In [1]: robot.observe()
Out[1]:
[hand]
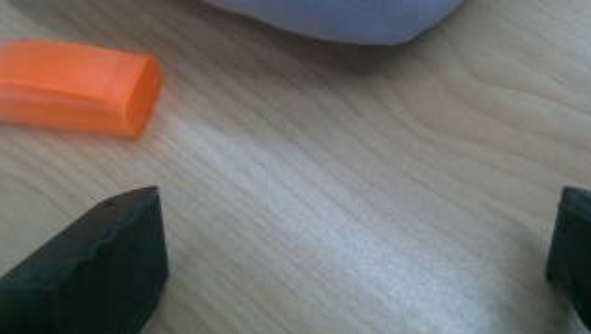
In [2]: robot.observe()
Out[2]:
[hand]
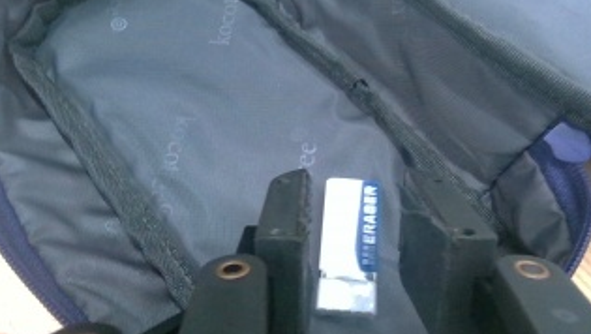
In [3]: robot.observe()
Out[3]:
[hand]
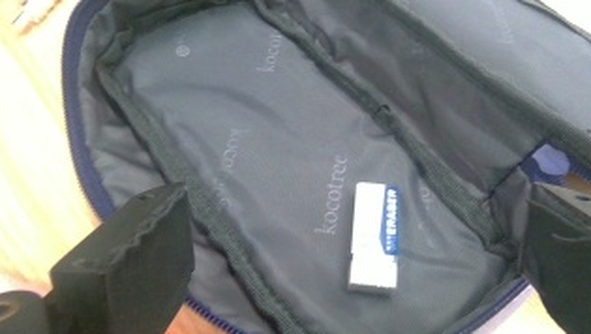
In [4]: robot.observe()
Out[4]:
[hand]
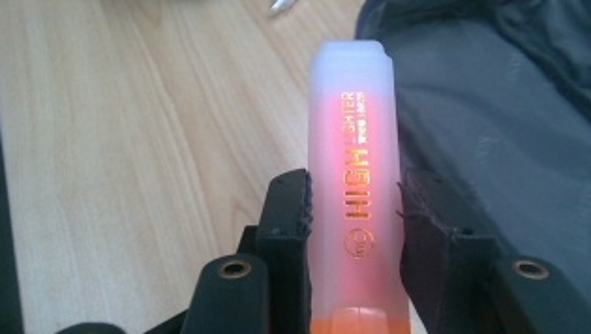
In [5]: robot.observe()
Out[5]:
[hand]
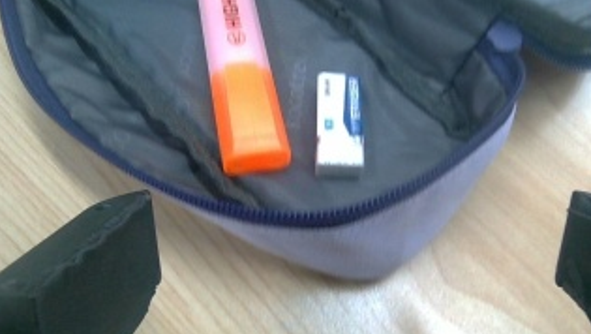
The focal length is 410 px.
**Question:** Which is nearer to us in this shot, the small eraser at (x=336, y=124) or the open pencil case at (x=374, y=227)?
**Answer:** The open pencil case

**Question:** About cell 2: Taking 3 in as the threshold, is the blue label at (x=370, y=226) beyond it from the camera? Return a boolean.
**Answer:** True

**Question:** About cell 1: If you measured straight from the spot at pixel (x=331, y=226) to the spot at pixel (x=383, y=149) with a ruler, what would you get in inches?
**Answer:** ~1.1 in

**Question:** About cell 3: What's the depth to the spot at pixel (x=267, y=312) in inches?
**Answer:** ~5.7 in

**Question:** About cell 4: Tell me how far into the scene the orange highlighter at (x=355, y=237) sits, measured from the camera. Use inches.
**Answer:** ~3.7 in

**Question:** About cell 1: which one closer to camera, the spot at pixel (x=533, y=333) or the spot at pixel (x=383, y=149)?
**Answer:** The spot at pixel (x=533, y=333)

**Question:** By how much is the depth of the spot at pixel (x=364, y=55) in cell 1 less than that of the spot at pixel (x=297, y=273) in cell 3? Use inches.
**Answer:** 1.1 in

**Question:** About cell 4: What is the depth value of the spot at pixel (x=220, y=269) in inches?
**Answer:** ~2.8 in

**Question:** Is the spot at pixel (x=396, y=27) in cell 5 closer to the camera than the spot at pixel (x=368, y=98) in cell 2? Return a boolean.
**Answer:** False

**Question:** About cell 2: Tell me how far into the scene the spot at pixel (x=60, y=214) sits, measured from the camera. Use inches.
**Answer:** ~5.4 in

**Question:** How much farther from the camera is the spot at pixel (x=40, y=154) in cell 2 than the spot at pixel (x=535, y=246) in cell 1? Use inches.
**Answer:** 2.0 in

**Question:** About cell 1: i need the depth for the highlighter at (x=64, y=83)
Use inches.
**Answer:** ~4.4 in

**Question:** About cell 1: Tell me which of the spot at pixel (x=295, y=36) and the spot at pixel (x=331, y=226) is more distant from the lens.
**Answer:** The spot at pixel (x=295, y=36)

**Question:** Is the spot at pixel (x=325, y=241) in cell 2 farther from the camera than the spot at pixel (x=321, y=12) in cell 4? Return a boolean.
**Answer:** False

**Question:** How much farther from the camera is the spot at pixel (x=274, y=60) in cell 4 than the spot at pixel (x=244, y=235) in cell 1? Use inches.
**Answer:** 5.4 in

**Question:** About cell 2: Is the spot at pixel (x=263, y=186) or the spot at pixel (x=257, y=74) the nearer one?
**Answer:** The spot at pixel (x=263, y=186)

